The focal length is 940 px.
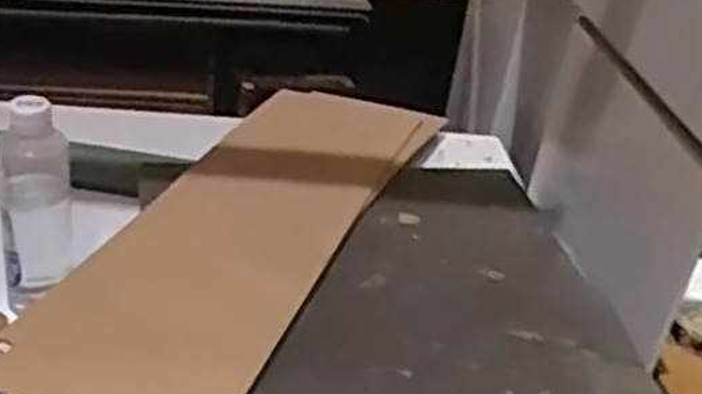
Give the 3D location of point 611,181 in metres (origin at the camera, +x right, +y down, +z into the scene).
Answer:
(0.235, -0.013, 0.902)

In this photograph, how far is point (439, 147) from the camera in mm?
1151

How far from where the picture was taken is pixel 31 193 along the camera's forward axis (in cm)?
75.6

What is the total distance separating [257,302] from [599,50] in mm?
415

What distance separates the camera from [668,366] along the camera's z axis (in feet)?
3.716

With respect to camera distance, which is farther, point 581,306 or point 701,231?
point 581,306

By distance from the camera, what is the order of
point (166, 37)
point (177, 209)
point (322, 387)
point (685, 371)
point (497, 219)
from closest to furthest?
point (322, 387), point (177, 209), point (497, 219), point (685, 371), point (166, 37)

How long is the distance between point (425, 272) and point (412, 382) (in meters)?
0.143

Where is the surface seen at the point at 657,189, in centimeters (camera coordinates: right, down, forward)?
(24.1, -0.4, 79.1)

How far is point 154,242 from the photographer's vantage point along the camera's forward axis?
0.795 metres

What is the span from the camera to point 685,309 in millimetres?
1212

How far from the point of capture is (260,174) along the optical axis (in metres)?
0.952

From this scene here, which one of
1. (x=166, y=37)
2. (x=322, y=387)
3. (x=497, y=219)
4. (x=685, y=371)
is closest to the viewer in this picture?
(x=322, y=387)

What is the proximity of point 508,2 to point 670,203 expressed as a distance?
1.646 feet

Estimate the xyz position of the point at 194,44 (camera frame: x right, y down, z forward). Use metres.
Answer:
(-0.317, -0.310, 1.908)

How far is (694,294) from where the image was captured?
4.101ft

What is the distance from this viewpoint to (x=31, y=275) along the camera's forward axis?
785mm

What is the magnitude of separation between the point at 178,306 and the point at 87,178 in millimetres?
181

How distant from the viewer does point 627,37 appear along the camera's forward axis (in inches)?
34.04

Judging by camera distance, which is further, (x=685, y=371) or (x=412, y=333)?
(x=685, y=371)

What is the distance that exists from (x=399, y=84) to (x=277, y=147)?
1060mm

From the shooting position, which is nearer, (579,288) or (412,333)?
(412,333)

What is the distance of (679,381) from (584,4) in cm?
43.6
